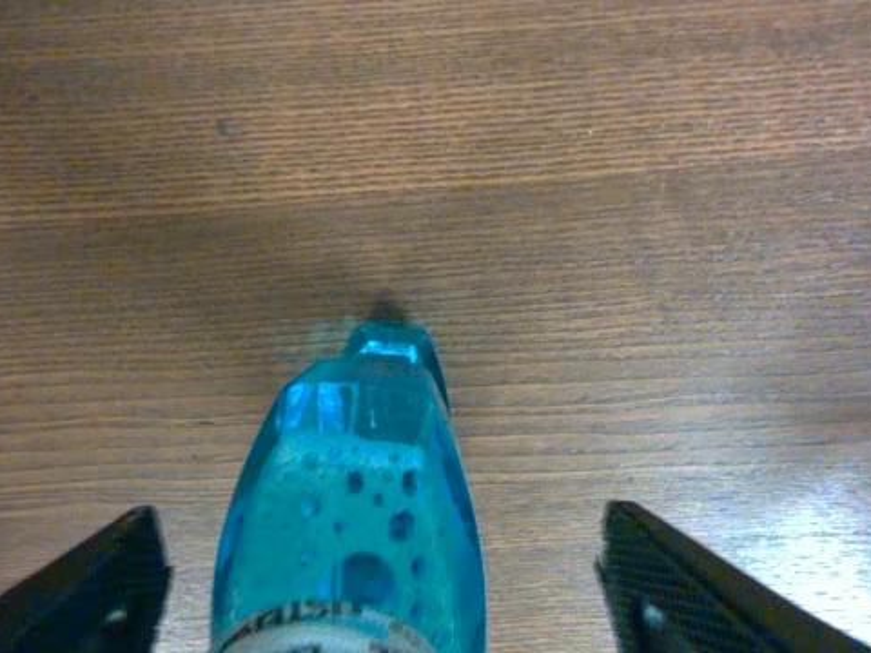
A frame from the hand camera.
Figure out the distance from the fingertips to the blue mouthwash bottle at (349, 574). 2.9 centimeters
